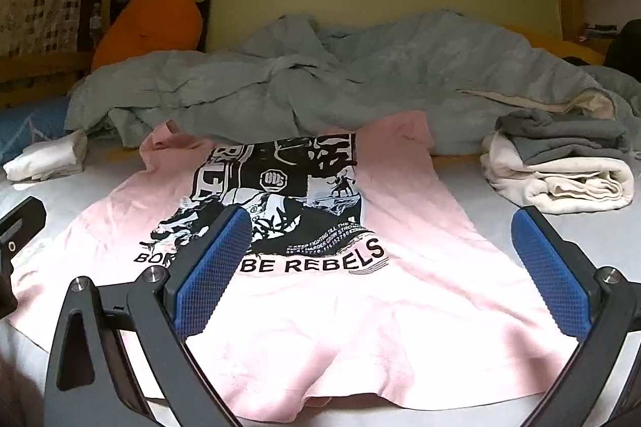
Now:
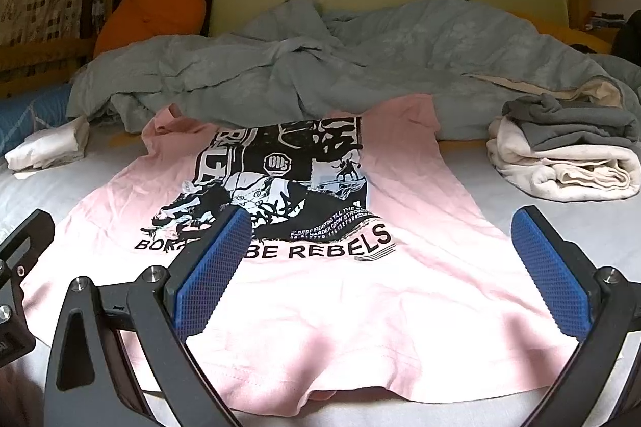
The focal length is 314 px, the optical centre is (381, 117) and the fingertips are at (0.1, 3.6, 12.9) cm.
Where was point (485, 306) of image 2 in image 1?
[475, 316]
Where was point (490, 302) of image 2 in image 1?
[480, 313]
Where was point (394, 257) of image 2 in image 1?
[387, 270]
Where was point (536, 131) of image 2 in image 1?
[528, 145]
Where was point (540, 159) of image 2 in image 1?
[532, 172]
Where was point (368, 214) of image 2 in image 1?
[362, 229]
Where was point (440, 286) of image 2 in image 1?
[432, 298]
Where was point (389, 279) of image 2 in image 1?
[382, 292]
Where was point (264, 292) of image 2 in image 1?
[261, 304]
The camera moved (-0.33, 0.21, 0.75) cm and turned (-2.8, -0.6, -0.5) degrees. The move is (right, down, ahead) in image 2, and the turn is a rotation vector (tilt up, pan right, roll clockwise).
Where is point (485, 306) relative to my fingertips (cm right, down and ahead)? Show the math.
Same point in image 1: (475, 316)
Lens distortion: too large to triangulate
Depth by eye ≈ 14.9 cm
Right of the camera ≈ 6.0 cm
Down from the camera ≈ 10.8 cm
From the fingertips = (right, down, depth) − fingertips = (6.0, 10.8, 14.9) − (0.1, 3.6, 12.9) = (5.9, 7.2, 2.0) cm
Would the fingertips close on that exact spot? no
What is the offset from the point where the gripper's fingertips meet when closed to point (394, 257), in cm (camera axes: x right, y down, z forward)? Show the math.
Same point in image 1: (387, 270)
Lens distortion: too large to triangulate
Depth by eye ≈ 21.5 cm
Right of the camera ≈ 0.9 cm
Down from the camera ≈ 10.3 cm
From the fingertips = (right, down, depth) − fingertips = (0.9, 10.3, 21.5) − (0.1, 3.6, 12.9) = (0.8, 6.7, 8.6) cm
Would the fingertips close on that exact spot? no
